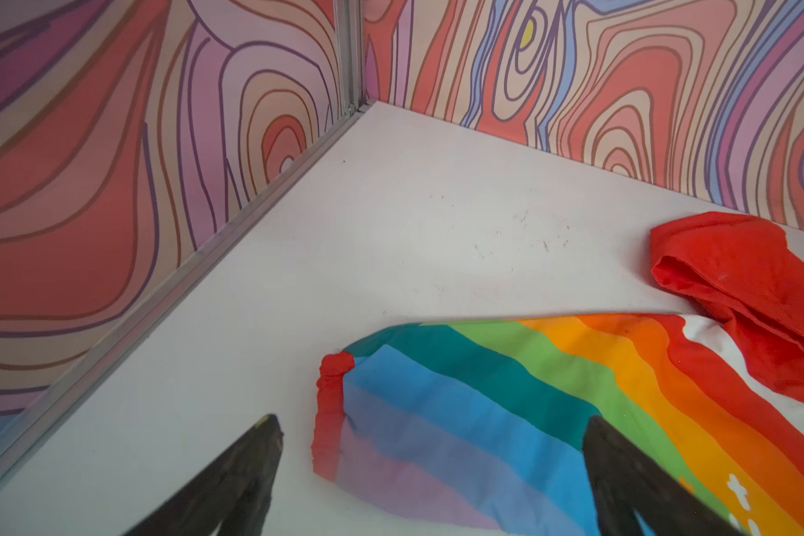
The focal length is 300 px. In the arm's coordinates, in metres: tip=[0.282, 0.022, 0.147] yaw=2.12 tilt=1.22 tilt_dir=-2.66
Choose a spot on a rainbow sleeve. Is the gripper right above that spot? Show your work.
Rainbow sleeve: pixel (437, 417)
Going straight down, the gripper lands at: (391, 495)
Error right in the picture: about 0.030 m
Error up in the picture: about 0.044 m
Picture right, in the arm's axes = (cos(yaw), sin(yaw)) = (cos(2.12), sin(2.12)) = (-0.522, 0.853)
Picture up, in the arm's axes = (-sin(yaw), cos(yaw)) = (-0.853, -0.522)
Move = error right * picture right + error up * picture up = 0.030 * (-0.522, 0.853) + 0.044 * (-0.853, -0.522) = (-0.053, 0.003) m
New position = tip + move = (0.282, 0.022) + (-0.053, 0.003) = (0.229, 0.025) m
Distance to move = sqrt((-0.053)^2 + 0.003^2) = 0.053 m
Lined up (within 0.02 m)? 0.053 >= 0.02, so no
